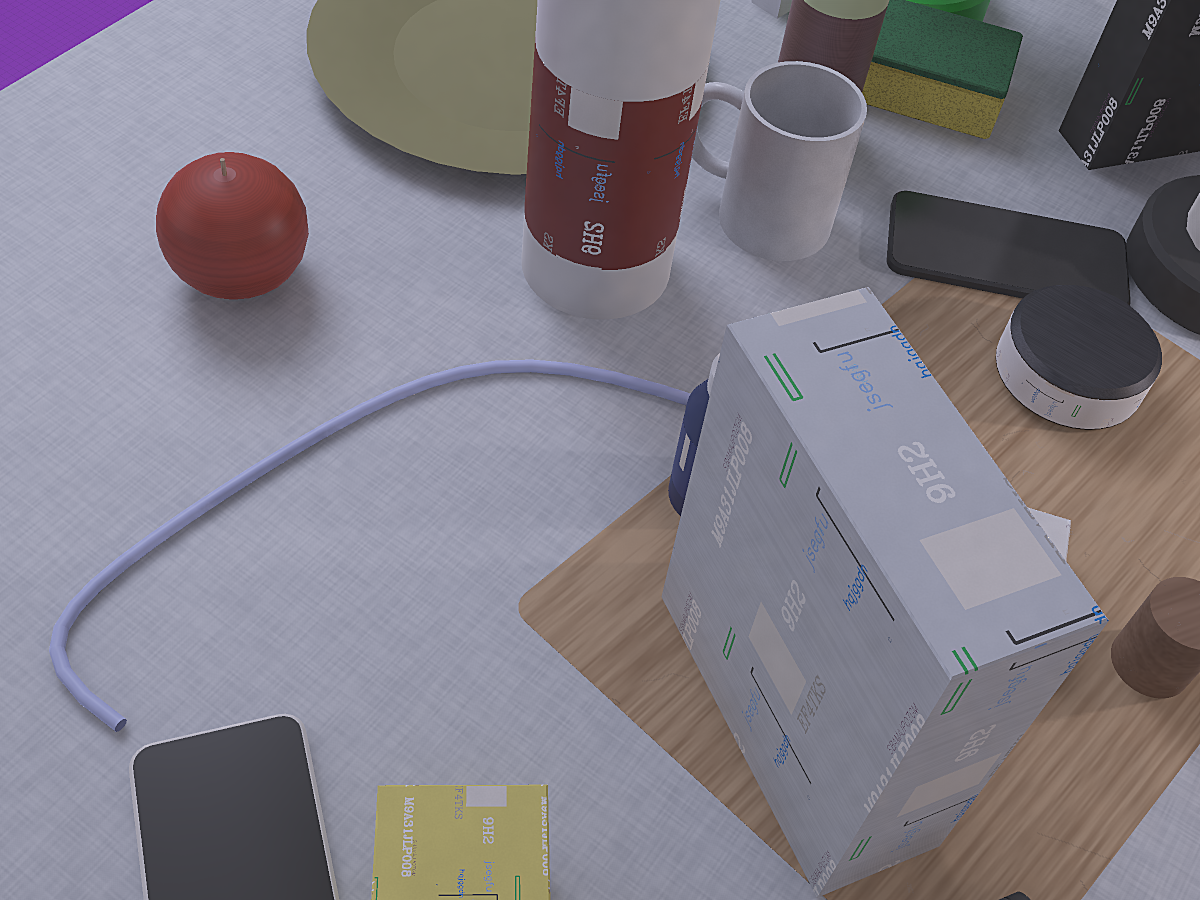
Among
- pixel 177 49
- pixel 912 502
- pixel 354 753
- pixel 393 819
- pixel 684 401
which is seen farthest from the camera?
pixel 177 49

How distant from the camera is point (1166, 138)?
0.910 metres

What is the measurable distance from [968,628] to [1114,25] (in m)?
0.554

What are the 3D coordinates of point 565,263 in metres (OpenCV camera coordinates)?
(-0.019, -0.103, 0.763)

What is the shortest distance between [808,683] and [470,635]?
0.185 metres

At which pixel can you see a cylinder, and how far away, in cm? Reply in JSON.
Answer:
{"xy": [1161, 640], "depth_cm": 64.4}

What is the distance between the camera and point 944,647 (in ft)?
1.467

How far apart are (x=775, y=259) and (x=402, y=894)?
46.2cm

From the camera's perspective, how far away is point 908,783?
515 mm

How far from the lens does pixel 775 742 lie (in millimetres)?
594

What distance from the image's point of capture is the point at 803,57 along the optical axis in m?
0.839

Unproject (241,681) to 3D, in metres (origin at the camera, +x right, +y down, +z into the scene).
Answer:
(-0.164, 0.106, 0.636)

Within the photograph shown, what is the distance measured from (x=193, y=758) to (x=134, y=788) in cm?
2.7

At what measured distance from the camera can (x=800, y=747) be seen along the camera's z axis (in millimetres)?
570

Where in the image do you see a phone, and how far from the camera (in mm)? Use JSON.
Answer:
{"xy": [1001, 248], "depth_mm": 846}

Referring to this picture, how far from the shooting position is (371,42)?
0.912 metres

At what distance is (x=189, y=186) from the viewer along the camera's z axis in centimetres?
72.6

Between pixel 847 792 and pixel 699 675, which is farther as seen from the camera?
pixel 699 675
